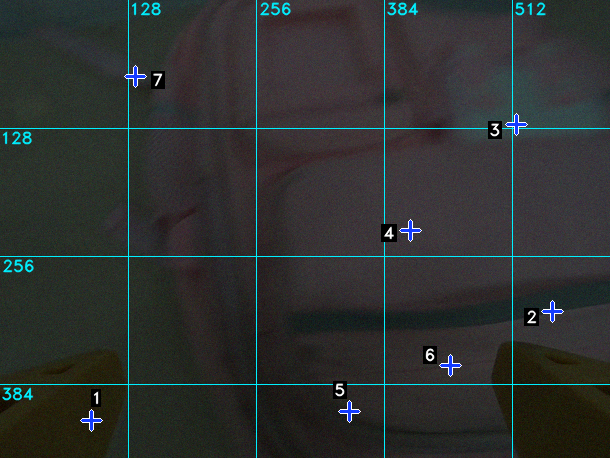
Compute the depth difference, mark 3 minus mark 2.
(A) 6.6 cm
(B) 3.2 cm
(A) 6.6 cm
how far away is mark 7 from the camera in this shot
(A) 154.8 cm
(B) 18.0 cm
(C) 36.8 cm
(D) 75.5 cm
(C) 36.8 cm
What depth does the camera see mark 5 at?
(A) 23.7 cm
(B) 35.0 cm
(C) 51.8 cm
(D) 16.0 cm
(D) 16.0 cm
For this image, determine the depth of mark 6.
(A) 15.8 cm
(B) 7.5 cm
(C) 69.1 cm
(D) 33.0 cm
(A) 15.8 cm
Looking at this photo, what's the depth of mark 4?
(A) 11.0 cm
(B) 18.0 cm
(B) 18.0 cm
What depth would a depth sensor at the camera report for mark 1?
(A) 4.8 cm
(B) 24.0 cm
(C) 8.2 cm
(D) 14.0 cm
(C) 8.2 cm
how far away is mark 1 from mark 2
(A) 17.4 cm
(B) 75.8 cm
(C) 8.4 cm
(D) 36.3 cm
(A) 17.4 cm
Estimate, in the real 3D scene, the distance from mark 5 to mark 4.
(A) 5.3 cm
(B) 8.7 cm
(B) 8.7 cm
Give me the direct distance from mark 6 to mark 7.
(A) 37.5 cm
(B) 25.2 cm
(A) 37.5 cm
